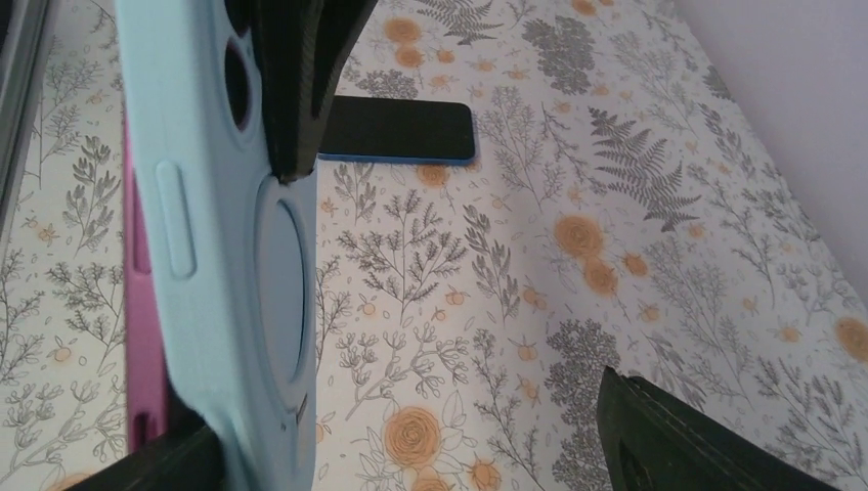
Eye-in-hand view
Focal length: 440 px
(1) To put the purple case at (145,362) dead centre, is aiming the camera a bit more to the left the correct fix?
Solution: Yes.
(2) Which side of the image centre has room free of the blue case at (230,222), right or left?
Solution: Right.
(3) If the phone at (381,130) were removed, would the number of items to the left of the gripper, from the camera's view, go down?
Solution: Yes.
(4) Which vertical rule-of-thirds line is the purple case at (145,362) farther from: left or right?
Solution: Right.
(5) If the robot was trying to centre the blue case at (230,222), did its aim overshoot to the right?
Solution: Yes.
